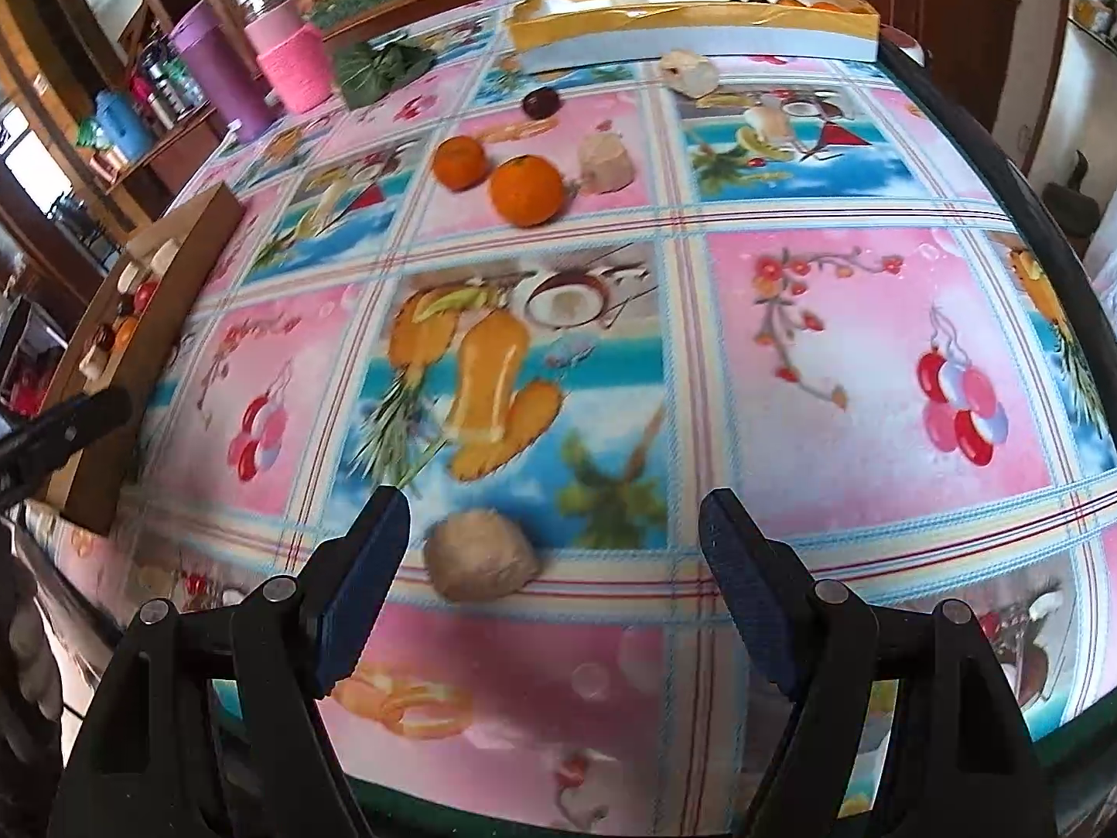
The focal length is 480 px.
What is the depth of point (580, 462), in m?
0.149
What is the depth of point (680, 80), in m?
0.243
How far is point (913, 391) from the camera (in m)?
0.129
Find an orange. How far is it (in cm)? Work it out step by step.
Location: (527, 186)
Edge pixels: (494, 207), (560, 174)
Size in pixels = sqrt((560 - 494)**2 + (207 - 174)**2) = 74 px
Actual size ~ 3.4 cm
Distance from the camera = focal length * actual size / size in pixels = 480 * 3.4 / 74 = 22.1 cm
